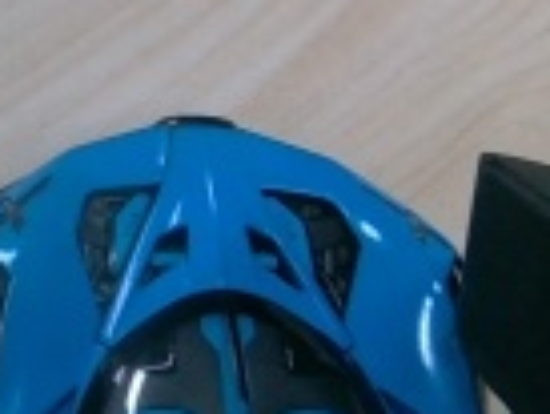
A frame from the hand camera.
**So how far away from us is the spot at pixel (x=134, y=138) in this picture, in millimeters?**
About 110 millimeters.

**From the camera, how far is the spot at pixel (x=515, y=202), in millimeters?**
Approximately 92 millimeters.

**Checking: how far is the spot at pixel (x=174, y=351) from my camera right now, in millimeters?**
Looks like 93 millimeters.

